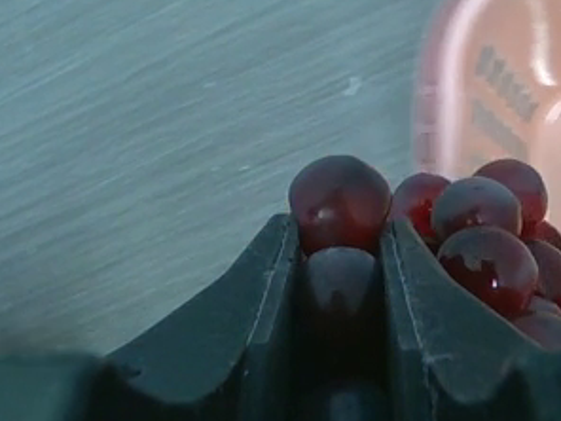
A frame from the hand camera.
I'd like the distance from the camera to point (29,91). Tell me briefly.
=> Approximately 0.564 m.
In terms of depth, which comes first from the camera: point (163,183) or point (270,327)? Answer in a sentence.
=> Point (270,327) is nearer the lens.
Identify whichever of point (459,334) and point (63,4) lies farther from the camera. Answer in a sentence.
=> Point (63,4) is further away.
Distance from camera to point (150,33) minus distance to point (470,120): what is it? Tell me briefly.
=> 0.240 m.
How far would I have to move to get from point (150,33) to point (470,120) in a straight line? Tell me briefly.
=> About 0.306 m.
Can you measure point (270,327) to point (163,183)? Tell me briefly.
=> About 0.432 m apart.
